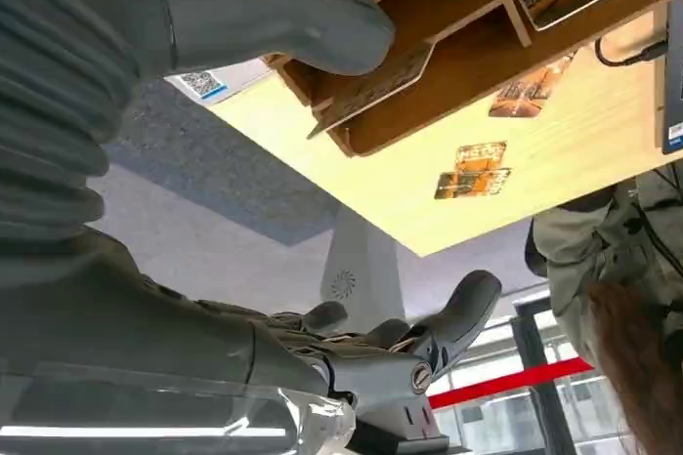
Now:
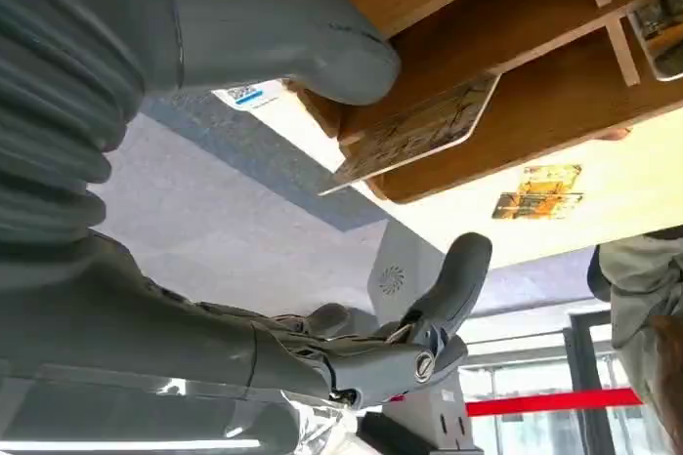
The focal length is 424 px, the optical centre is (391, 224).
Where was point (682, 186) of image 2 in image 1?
[589, 155]
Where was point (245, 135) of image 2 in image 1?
[180, 155]
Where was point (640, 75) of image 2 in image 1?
[530, 37]
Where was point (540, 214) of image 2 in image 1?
[477, 191]
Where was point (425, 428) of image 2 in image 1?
[393, 422]
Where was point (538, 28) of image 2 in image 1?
[458, 8]
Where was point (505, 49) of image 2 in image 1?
[436, 25]
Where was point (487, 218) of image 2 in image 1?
[430, 199]
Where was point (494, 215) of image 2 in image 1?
[437, 195]
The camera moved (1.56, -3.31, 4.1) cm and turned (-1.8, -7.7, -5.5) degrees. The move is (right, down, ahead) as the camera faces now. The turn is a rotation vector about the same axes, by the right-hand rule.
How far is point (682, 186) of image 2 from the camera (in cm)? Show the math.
In image 1: (589, 155)
Lens distortion: small
Corrected for the turn = (589, 155) rotated by (1.8, 7.7, 5.5) degrees = (672, 159)
Parallax in y = 159 - 186 = -27 px
Pixels from centre = 159 - 224 = -65 px
Depth = (focal length * move down - pixels from centre * move ahead) / parallax = (424 * (-3.31) - (-65) * 4.1) / (-27) = (-1403.44 - (-266.5)) / (-27) = -1136.94 / (-27) = 42.1 cm
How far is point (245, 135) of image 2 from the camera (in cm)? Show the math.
In image 1: (180, 155)
Lens distortion: small
Corrected for the turn = (180, 155) rotated by (1.8, 7.7, 5.5) degrees = (254, 129)
Parallax in x = 254 - 245 = 9 px, too small to triangulate
Estimated depth ≈ 160.1 cm
